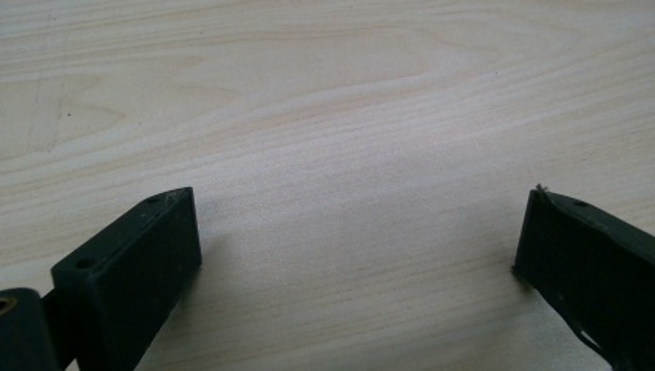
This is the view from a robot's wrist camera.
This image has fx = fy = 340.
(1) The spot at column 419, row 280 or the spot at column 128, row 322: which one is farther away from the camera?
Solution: I'd go with the spot at column 419, row 280.
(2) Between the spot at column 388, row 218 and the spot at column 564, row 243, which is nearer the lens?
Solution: It's the spot at column 564, row 243.
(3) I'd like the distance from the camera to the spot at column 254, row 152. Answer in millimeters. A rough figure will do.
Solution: Approximately 117 millimetres.
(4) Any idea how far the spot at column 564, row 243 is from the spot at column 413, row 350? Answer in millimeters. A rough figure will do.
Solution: Roughly 46 millimetres.
